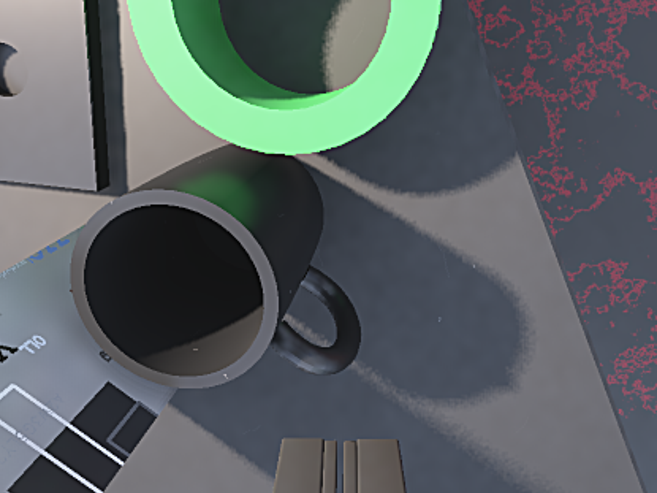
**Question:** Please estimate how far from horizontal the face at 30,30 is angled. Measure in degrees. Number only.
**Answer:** 0

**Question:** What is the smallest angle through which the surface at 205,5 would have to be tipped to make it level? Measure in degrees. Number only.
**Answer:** 90

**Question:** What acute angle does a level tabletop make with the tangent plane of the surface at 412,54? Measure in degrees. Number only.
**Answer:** 0

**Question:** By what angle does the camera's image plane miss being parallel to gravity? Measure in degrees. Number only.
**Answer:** 67

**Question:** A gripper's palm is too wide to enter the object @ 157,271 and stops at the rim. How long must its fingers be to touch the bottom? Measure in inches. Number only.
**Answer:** 3

